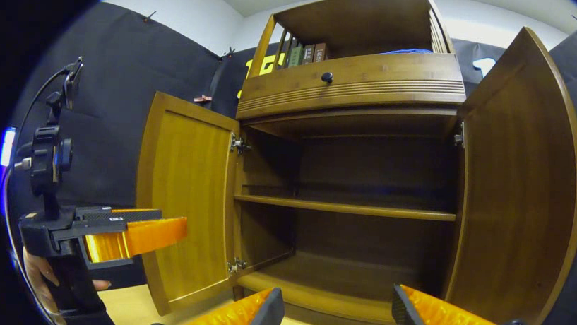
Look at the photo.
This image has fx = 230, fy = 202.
What is the direct line distance between pixel (292, 173) and pixel (372, 74)? [cm] -> About 52.5 cm.
What's the front-to-back distance from pixel (472, 169) to pixel (369, 25), relative to the camera? [cm] -> About 44.3 cm.
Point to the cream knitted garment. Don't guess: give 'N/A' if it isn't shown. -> N/A
Where in the image can you see the wooden shoe cabinet? Don't guess: give 'N/A' if it isn't shown. -> (352, 83)
